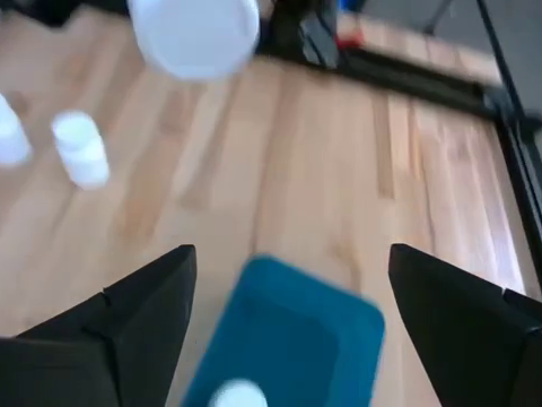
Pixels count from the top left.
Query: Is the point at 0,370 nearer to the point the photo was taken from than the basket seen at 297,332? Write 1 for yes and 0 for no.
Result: 1
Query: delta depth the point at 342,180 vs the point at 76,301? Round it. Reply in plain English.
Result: Roughly 14cm farther from the camera.
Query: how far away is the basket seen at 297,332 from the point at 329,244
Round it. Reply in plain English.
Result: Somewhere around 11cm.
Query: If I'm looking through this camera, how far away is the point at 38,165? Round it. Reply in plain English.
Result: 38cm or so.
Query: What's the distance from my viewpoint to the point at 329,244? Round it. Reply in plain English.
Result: About 41cm.
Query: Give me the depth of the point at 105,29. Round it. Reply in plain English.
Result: Somewhere near 50cm.
